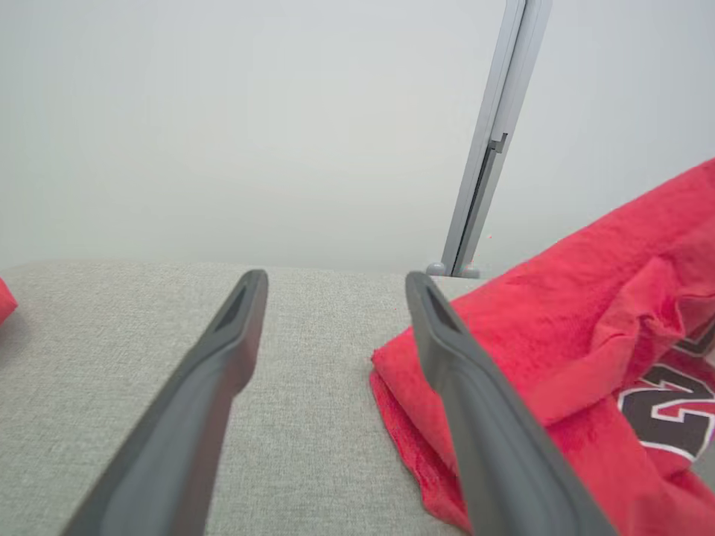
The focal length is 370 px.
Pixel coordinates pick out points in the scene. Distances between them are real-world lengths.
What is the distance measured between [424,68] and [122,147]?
1.719 feet

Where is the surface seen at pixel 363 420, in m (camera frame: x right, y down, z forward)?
(0.004, 0.095, 0.230)

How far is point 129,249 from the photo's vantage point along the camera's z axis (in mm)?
692

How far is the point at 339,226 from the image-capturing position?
0.696 m

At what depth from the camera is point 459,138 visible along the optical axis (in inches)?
24.76

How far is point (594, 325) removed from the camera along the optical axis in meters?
0.212

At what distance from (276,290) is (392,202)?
37.7 centimetres

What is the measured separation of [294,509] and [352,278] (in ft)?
0.857

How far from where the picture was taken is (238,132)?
1.977 feet

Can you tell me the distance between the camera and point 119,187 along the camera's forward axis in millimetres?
636

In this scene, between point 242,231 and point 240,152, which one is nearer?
point 240,152

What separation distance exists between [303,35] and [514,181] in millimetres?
440

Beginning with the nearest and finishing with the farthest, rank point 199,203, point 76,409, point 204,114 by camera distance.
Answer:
point 76,409 → point 204,114 → point 199,203

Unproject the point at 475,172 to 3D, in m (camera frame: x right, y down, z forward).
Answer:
(0.214, -0.175, 0.664)

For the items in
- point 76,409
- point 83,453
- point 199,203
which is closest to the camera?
point 83,453

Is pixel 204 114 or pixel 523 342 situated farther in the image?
pixel 204 114

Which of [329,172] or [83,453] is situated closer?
[83,453]

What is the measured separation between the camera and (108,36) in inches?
20.52

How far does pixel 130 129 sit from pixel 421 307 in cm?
68.3

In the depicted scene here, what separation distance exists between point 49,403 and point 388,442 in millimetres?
207

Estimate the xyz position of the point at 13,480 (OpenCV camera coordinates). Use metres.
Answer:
(-0.173, 0.107, 0.171)

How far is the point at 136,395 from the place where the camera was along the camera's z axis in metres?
0.225

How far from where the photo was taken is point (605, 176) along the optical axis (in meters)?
0.671
